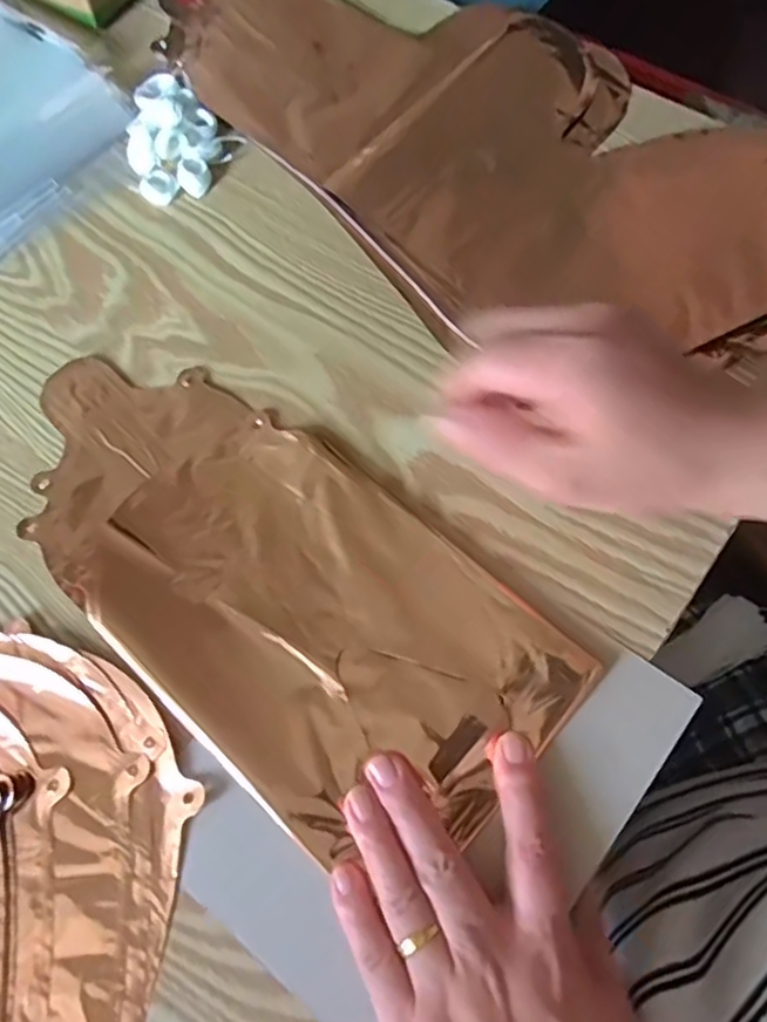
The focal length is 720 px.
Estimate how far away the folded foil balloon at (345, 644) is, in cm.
34.1
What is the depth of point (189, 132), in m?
0.431
